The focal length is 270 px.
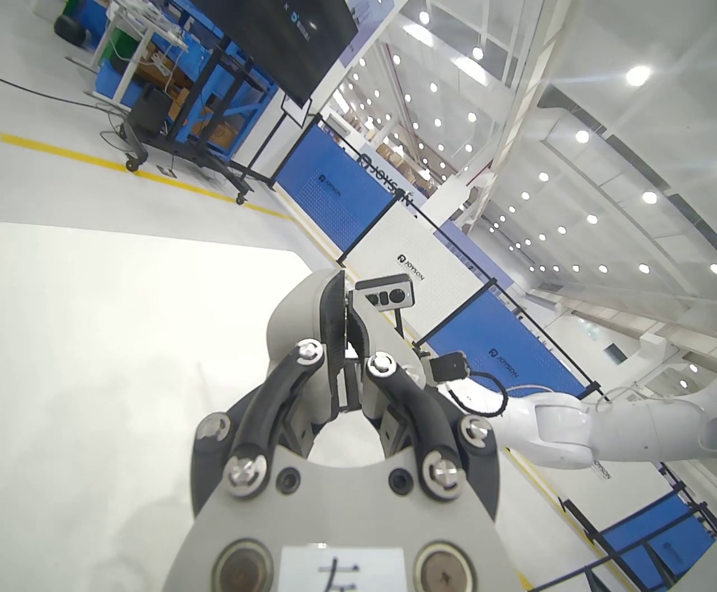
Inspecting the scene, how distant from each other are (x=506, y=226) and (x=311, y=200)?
4.912 m

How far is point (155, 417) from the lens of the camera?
0.253 metres

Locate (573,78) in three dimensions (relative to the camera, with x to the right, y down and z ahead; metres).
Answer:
(2.644, -2.550, 2.839)

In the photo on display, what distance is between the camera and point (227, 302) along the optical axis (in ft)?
1.439

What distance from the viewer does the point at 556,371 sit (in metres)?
2.697

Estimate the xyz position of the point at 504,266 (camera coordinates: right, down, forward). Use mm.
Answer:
(3648, -701, 6172)

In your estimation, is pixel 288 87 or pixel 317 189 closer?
pixel 288 87

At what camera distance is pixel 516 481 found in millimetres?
2605

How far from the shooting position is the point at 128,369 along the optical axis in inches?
10.40

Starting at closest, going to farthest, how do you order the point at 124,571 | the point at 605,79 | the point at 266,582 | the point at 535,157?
1. the point at 266,582
2. the point at 124,571
3. the point at 605,79
4. the point at 535,157

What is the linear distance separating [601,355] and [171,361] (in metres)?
6.677

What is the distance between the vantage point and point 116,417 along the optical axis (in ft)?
0.752

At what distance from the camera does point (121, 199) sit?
1400 millimetres

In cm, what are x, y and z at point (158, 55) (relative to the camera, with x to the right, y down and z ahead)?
(-162.3, -206.4, 209.4)

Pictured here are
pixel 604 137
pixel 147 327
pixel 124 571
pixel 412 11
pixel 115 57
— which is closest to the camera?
pixel 124 571

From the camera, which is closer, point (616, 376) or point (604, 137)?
point (604, 137)

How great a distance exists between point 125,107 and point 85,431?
3.100m

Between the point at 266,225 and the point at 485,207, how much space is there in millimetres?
5596

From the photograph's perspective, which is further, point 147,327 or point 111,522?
point 147,327

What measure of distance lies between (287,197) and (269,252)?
3.134m

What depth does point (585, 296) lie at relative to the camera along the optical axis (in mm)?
5459

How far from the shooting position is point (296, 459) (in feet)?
0.211

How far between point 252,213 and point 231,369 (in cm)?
249.6
